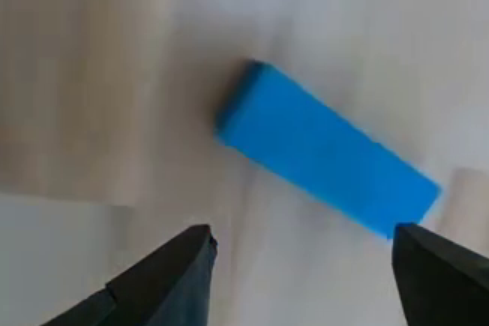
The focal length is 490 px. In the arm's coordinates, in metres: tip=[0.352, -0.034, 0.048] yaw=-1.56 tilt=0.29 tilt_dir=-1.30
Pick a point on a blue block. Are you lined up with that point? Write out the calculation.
Blue block: at (290, 132)
Where the gripper would land: (246, 173)
Error right in the picture ≈ 0.010 m
Error up in the picture ≈ 0.016 m
Picture right, in the arm's axes = (cos(yaw), sin(yaw)) = (cos(-1.56), sin(-1.56)) = (0.011, -1.000)
Picture up, in the arm's axes = (-sin(yaw), cos(yaw)) = (1.000, 0.011)
Move = error right × picture right + error up × picture up = 0.010 × (0.011, -1.000) + 0.016 × (1.000, 0.011) = (0.016, -0.010) m
Goal = tip + move = (0.352, -0.034) + (0.016, -0.010) = (0.368, -0.044) m
Distance to move = √(0.016² + (-0.010)²) = 0.019 m
Lined up (within 0.02 m)? 0.019 < 0.02, so yes
